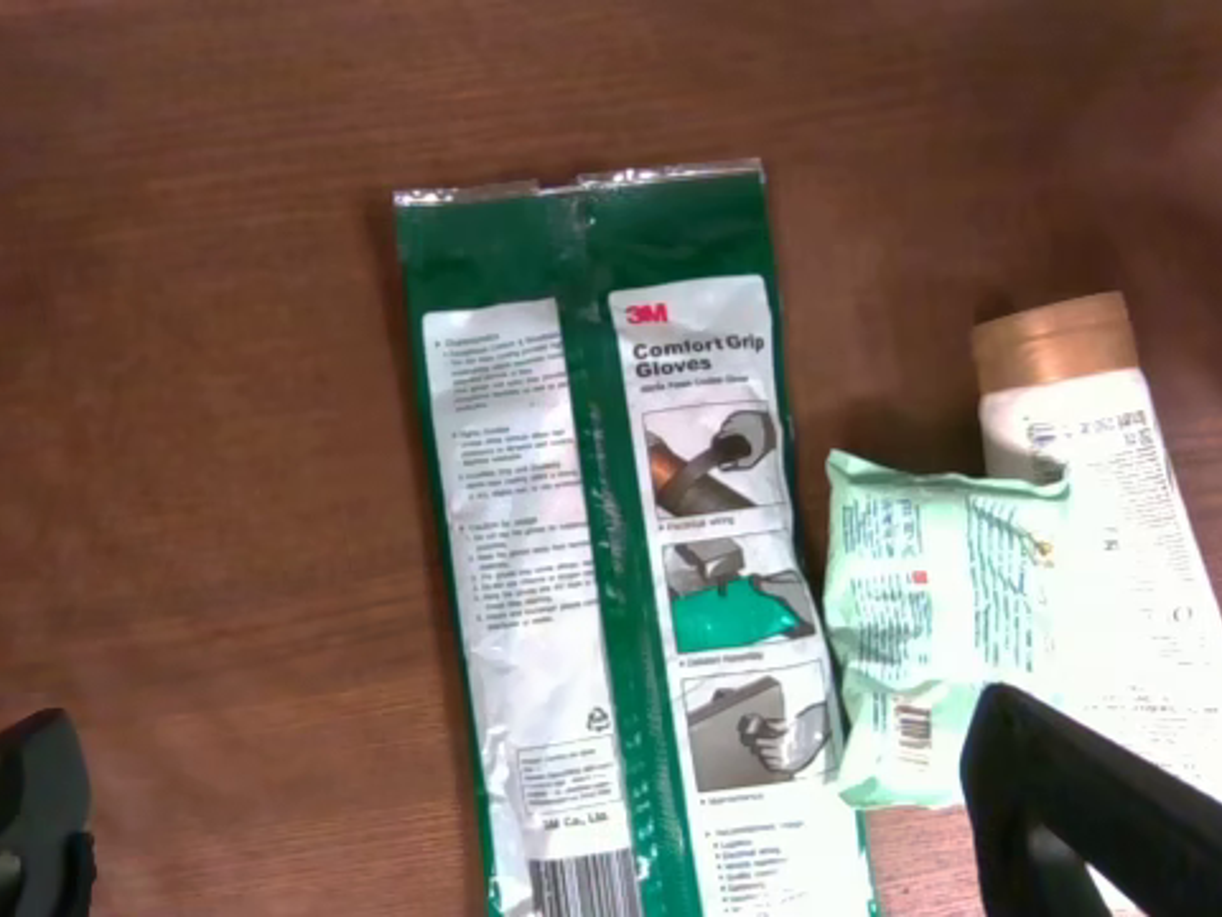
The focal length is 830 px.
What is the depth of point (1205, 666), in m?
0.268
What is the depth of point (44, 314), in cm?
31.2
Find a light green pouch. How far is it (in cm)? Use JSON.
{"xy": [948, 546], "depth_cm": 27.3}
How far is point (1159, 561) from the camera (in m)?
0.268
